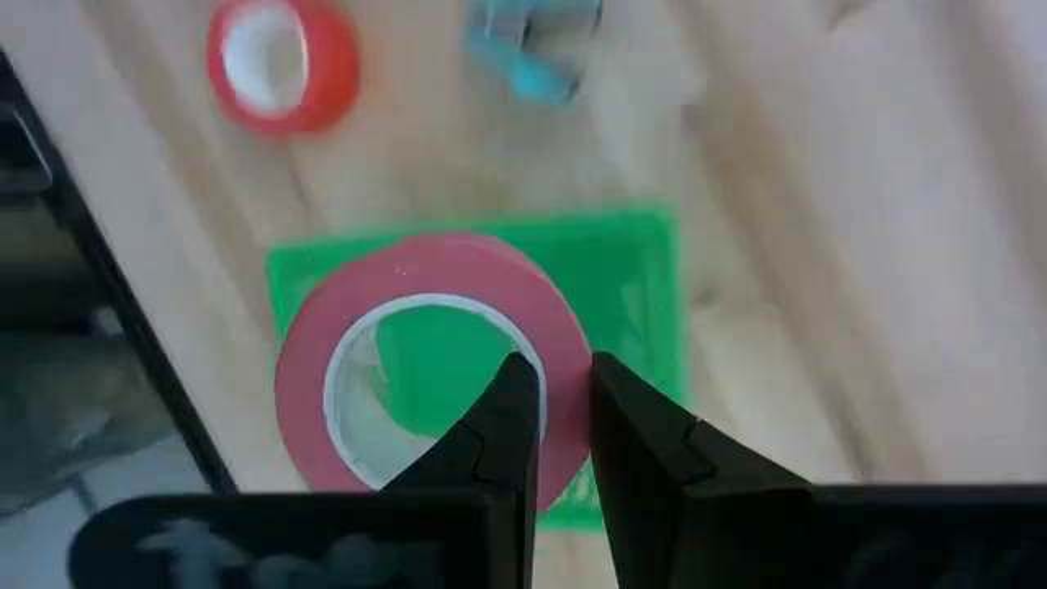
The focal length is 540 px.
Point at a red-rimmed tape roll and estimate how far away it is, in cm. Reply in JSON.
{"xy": [282, 41], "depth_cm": 23.0}
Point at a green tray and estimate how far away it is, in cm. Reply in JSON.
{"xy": [606, 252], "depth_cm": 17.1}
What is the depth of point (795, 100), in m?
0.20
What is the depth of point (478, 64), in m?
0.22
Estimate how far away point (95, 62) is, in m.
0.27
